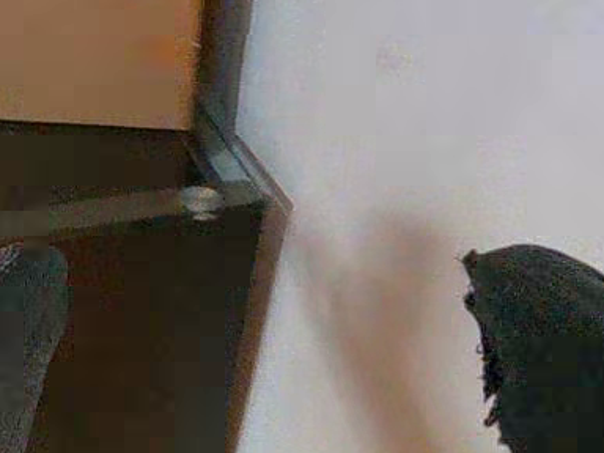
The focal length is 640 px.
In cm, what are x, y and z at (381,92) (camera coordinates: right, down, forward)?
(4.6, -7.9, 37.9)

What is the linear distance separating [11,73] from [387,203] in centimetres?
30.0

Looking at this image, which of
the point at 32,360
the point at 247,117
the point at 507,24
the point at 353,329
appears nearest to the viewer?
the point at 32,360

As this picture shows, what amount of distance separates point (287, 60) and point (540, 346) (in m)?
0.411

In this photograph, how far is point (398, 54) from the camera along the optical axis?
35.9cm

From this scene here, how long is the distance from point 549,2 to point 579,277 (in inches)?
8.45

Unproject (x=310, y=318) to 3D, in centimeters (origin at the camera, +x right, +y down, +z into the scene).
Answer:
(0.6, 7.3, 51.4)

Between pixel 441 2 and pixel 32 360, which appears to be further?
pixel 441 2

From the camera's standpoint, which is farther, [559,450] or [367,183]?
[367,183]

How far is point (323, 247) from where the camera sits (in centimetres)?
47.6

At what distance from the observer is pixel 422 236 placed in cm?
36.9

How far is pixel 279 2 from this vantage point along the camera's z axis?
0.466 m

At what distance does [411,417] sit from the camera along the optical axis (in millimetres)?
415

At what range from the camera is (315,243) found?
0.484 m

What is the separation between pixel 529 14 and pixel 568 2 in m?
0.019

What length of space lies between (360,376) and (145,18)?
30.3 centimetres

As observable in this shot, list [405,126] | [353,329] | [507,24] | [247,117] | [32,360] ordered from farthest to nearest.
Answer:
[247,117]
[353,329]
[405,126]
[507,24]
[32,360]

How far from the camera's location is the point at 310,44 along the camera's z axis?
44.1cm

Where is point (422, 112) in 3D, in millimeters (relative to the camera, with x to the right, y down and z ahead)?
(64, -62, 350)

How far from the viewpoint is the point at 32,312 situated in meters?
0.084

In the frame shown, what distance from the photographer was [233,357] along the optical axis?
0.589 meters

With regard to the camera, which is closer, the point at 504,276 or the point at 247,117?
the point at 504,276

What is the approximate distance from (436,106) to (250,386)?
0.417m
